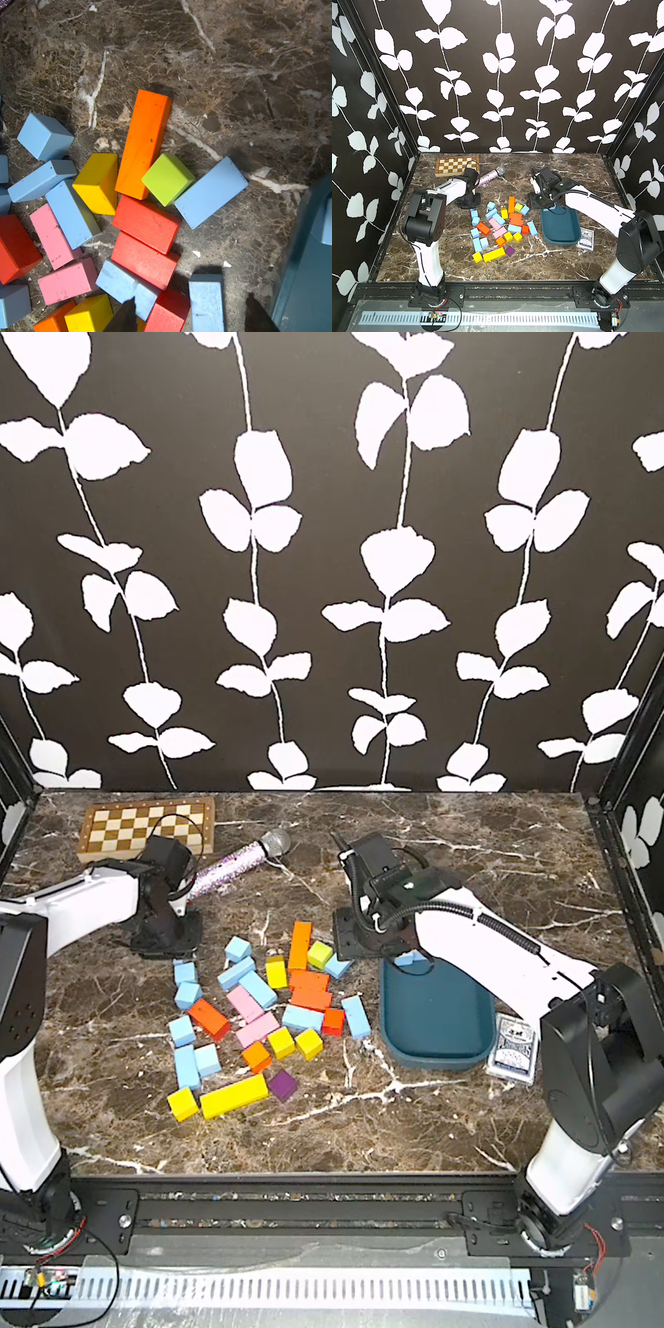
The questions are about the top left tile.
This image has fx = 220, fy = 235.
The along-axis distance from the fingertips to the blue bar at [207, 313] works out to 65 mm.
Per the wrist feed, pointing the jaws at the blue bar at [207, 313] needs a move down.
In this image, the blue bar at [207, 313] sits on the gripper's right.
